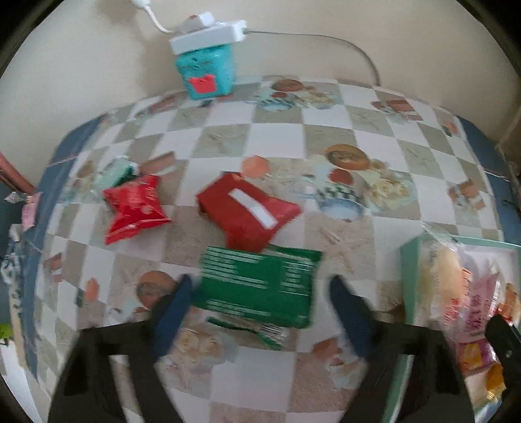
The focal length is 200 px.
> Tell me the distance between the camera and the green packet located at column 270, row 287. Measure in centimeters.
In camera coordinates, the green packet located at column 270, row 287 has a depth of 11 cm.
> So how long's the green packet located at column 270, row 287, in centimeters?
The estimate for the length of the green packet located at column 270, row 287 is 7 cm.
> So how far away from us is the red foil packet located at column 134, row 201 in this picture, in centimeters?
Looking through the camera, the red foil packet located at column 134, row 201 is about 16 cm away.
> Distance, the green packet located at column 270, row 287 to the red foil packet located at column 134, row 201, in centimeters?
The actual distance between the green packet located at column 270, row 287 and the red foil packet located at column 134, row 201 is close to 14 cm.
